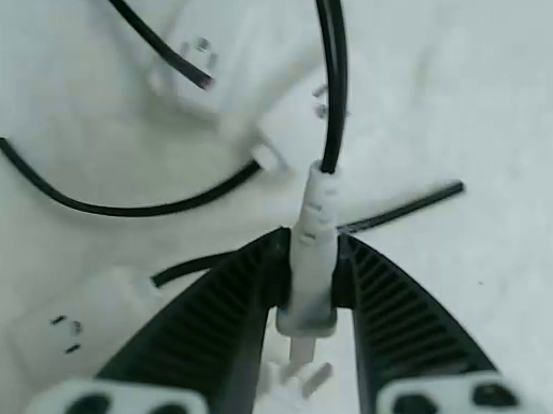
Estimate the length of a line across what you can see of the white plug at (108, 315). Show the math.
Physical span ≈ 6.2 cm
Endpoints: (23, 366), (155, 287)
Apparent span = √((155 − 23)² + (366 − 287)²) = 154 px
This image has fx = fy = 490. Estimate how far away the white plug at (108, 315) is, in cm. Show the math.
Depth = focal length × physical span / apparent span = 490 × 6.2 / 154 = 19.7 cm
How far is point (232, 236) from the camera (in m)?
0.20
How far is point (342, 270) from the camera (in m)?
0.12
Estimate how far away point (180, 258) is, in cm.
20.5
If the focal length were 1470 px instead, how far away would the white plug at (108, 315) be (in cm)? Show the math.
Depth = focal length × physical span / apparent span = 1470 × 6.2 / 154 = 59.2 cm
